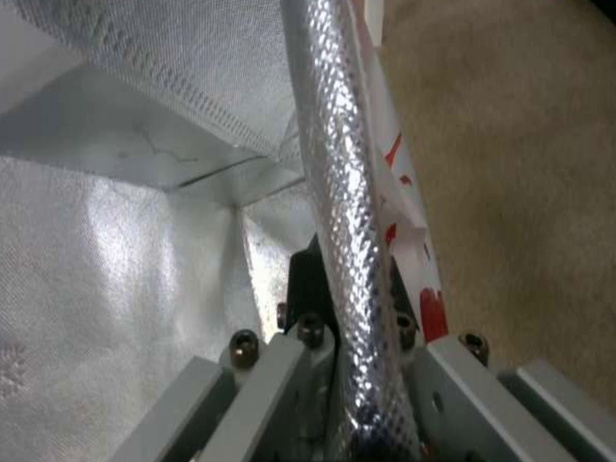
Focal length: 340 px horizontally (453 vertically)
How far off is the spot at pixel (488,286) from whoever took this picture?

0.577 m.

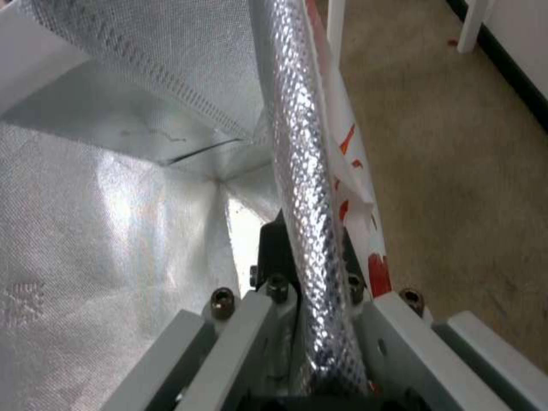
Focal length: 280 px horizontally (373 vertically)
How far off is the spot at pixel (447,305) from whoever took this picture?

0.660 m.

